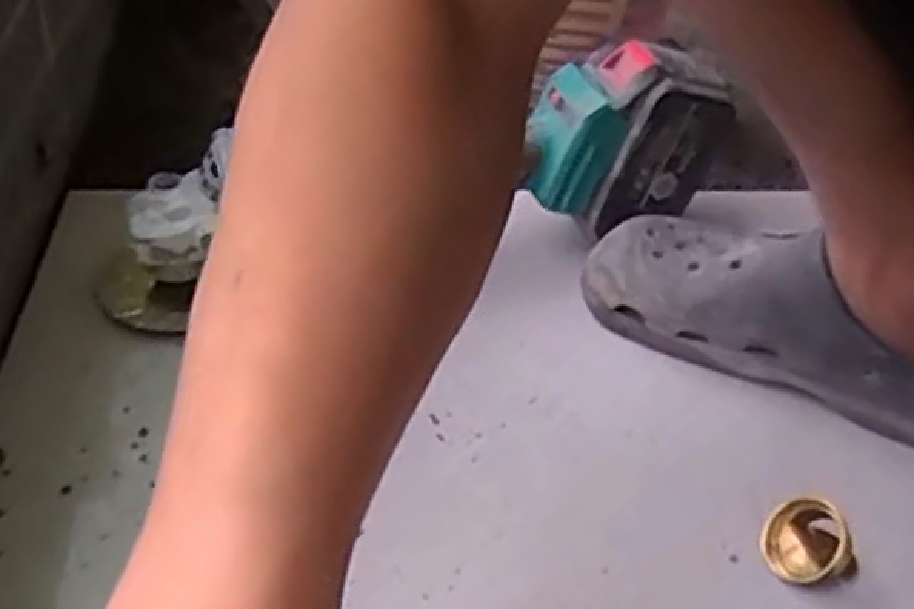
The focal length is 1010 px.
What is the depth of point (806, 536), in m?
0.468
